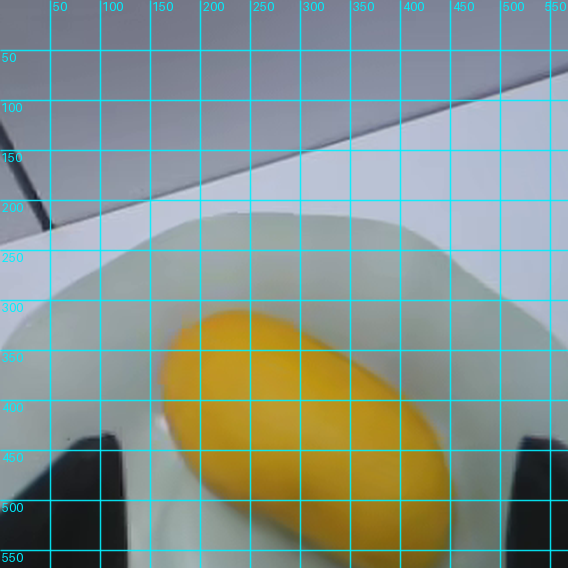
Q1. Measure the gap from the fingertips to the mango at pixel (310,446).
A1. Estimated at 134 mm.

